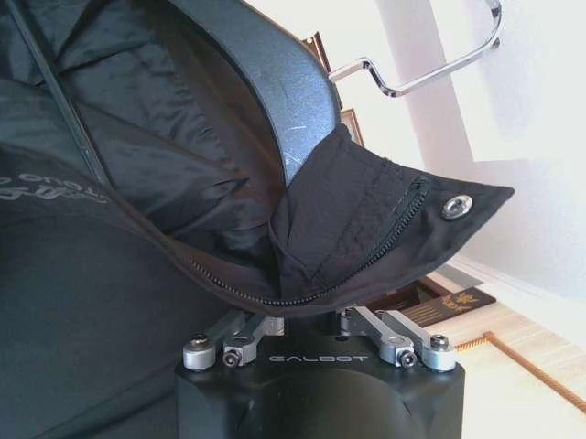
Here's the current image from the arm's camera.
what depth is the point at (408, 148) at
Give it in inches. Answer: 143.5 in.
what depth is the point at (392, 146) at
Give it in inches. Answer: 143.3 in.
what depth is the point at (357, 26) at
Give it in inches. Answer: 137.4 in.
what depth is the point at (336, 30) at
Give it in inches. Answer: 137.2 in.
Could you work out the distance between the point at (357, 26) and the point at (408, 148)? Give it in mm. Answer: 1307 mm.
